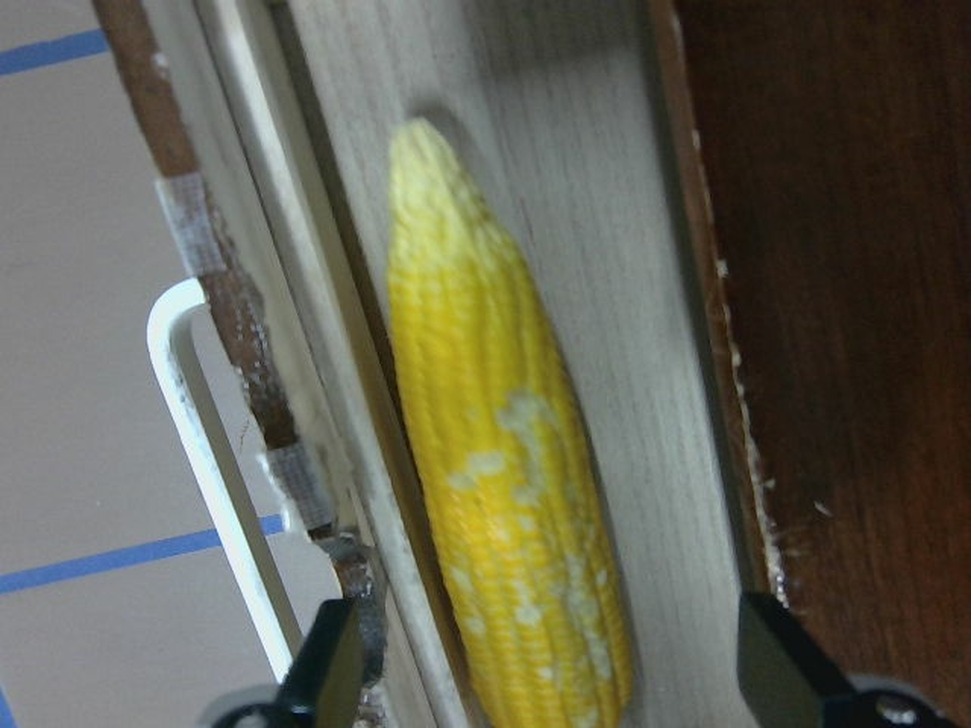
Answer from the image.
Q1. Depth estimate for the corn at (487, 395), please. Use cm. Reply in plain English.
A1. Roughly 18.0 cm from the viewpoint.

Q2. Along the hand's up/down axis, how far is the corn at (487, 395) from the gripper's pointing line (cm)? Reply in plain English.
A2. 4.8 cm up in the tool frame.

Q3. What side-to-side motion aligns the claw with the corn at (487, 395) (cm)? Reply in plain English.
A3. For the corn at (487, 395): 1.3 cm to the left.

